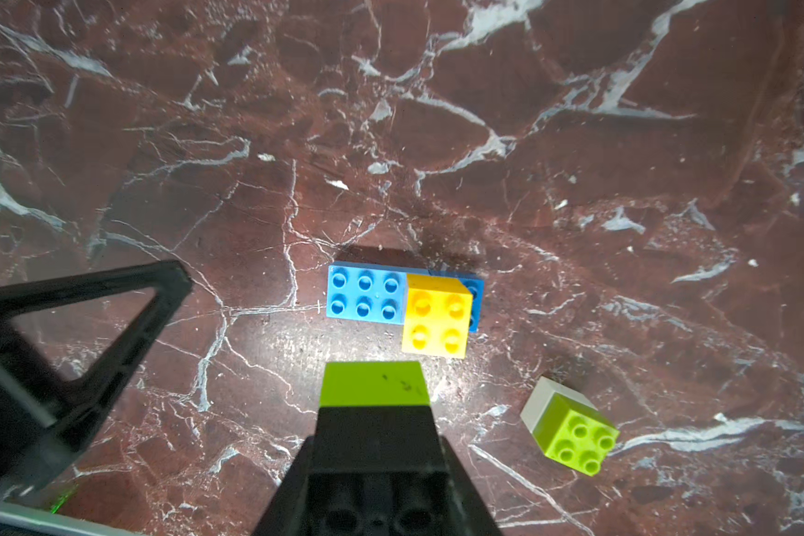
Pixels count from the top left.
real length of the clamped lime-green brick at [374, 385] = 3.2 centimetres.
lens-to-white brick at [536, 406] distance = 21.1 centimetres.
the white brick at [536, 406] → the clamped lime-green brick at [374, 385] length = 16.8 centimetres.
